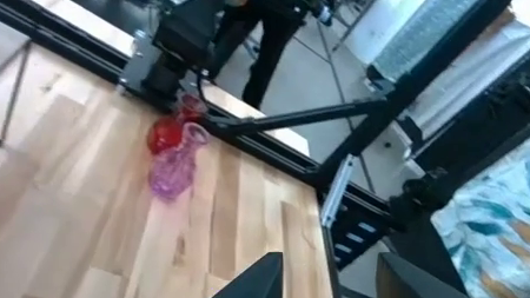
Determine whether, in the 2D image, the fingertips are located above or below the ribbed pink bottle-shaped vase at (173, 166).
below
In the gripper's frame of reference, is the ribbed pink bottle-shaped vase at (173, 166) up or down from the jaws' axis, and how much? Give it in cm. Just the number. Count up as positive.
-7.1
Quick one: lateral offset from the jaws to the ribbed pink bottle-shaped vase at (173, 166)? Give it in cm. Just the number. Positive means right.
-18.0
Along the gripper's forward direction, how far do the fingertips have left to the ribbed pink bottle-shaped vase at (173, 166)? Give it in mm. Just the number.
396
